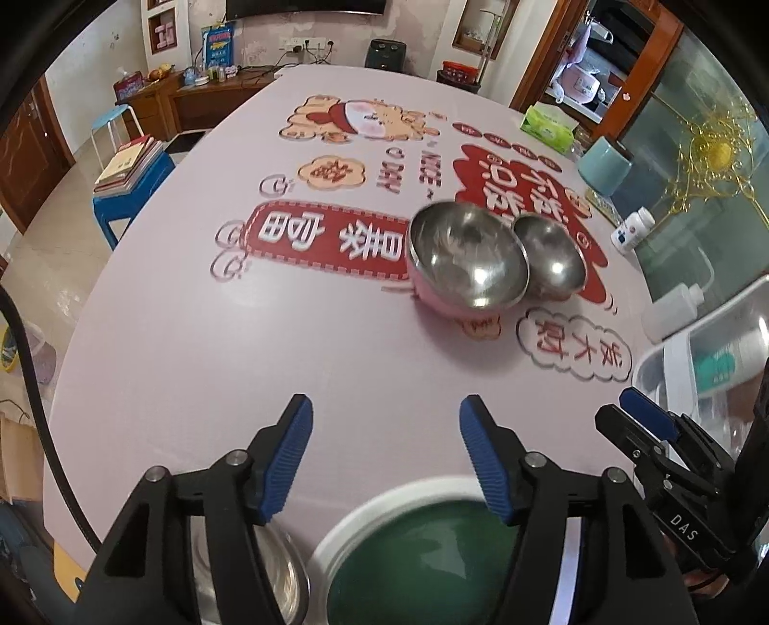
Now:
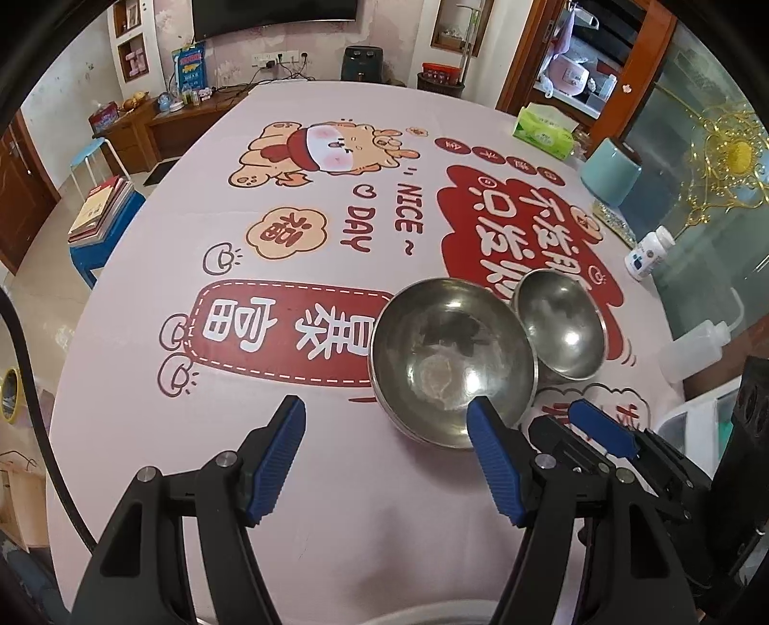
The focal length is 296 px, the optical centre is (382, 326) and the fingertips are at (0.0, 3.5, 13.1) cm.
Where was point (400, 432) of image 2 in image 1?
[425, 306]
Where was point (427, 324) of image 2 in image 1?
[446, 228]
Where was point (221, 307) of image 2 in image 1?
[276, 218]
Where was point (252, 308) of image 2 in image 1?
[303, 220]
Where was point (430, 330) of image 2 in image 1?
[448, 233]
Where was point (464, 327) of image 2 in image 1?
[473, 235]
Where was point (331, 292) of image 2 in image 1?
[368, 216]
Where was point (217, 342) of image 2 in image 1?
[271, 241]
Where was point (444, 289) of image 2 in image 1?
[458, 208]
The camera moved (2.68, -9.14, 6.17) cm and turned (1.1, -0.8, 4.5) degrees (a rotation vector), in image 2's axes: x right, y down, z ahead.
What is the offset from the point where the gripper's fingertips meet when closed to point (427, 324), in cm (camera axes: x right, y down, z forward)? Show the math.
In image 1: (446, 228)
Lens distortion: small
Without the rotation = (446, 228) rotated by (-1.1, 0.8, -4.5) degrees = (442, 229)
Parallax in y = 229 - 324 = -95 px
Pixels from centre = 229 - 326 = -97 px
Depth = (focal length * move down - pixels from centre * move ahead) / parallax = (296 * (-9.14) - (-97) * 6.17) / (-95) = (-2705.44 - (-598.49)) / (-95) = -2106.95 / (-95) = 22.2 cm
Right of the camera = (x - centre x) * depth / focal length = (427 - 382) * 22.2 / 296 = 3.4 cm
Down from the camera = (y - centre y) * depth / focal length = (324 - 326) * 22.2 / 296 = -0.1 cm
From the fingertips = (right, down, depth) - fingertips = (3.4, -0.1, 22.2) - (0.0, 3.5, 13.1) = (3.4, -3.6, 9.1) cm
Is that point where the fingertips would close? no
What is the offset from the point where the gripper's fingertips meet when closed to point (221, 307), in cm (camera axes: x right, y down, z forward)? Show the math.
In image 1: (276, 218)
Lens distortion: too large to triangulate
Depth ~ 25.5 cm
Right of the camera ~ -15.5 cm
Down from the camera ~ -1.8 cm
From the fingertips = (right, down, depth) - fingertips = (-15.5, -1.8, 25.5) - (0.0, 3.5, 13.1) = (-15.5, -5.3, 12.4) cm
Is that point where the fingertips would close? no
